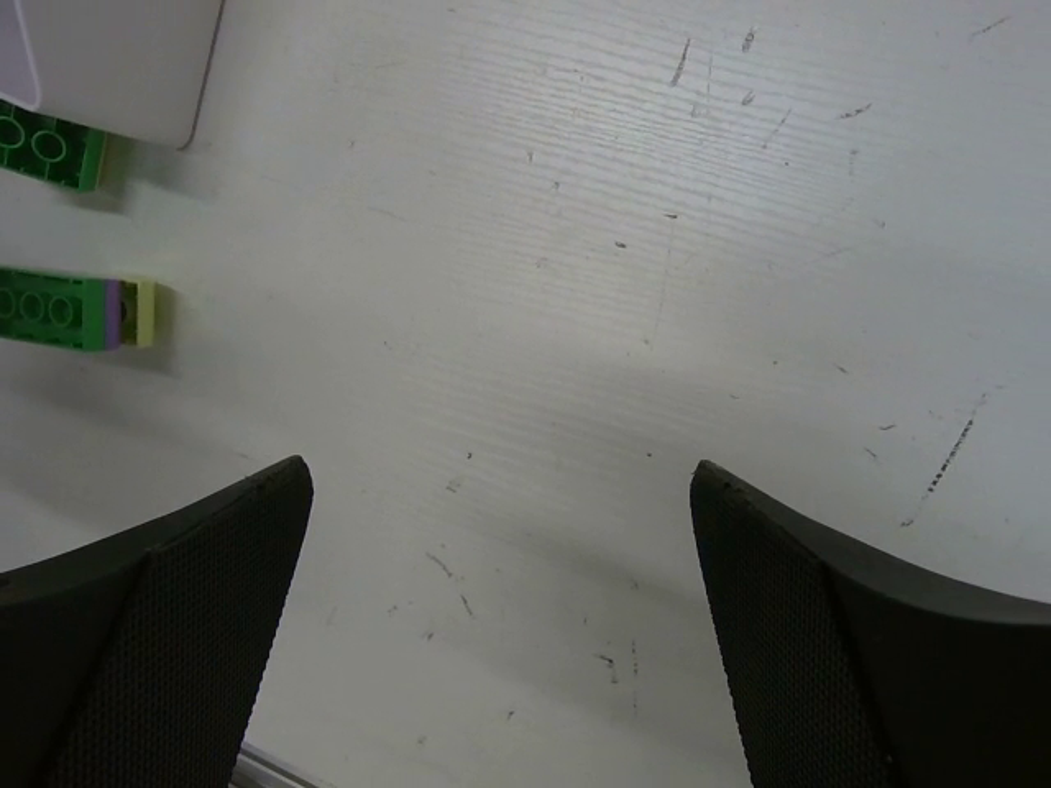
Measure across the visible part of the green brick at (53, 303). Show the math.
Real size ≈ 3.1 cm
Endpoints: (49, 343), (57, 275)
Size in pixels = √((57 - 49)² + (343 - 275)²) = 68 px
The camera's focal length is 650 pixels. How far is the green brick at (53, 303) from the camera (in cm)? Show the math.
Distance from the camera = focal length · real size / size in pixels = 650 · 3.1 / 68 = 29.6 cm
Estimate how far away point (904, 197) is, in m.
0.223
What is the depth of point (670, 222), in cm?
24.7
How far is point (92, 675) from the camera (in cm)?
7.5
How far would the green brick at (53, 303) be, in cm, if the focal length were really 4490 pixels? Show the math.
Distance from the camera = focal length · real size / size in pixels = 4490 · 3.1 / 68 = 204.7 cm
